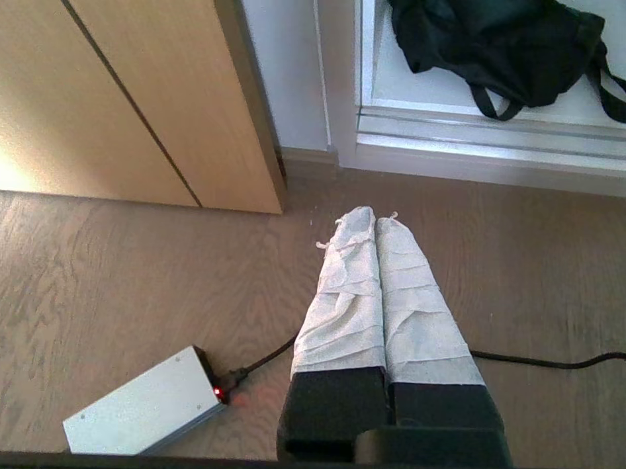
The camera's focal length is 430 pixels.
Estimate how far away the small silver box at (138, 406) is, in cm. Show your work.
Physical size ~ 10.7 cm
Edge pixels: (125, 384), (161, 444)
Size in the image = sqrt((161 - 125)**2 + (444 - 384)**2) = 70 px
Distance from the camera = focal length * physical size / size in the image = 430 * 10.7 / 70 = 65.7 cm
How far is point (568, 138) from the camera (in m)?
0.770
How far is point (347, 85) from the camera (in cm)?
65.5
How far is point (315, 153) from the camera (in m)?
0.799
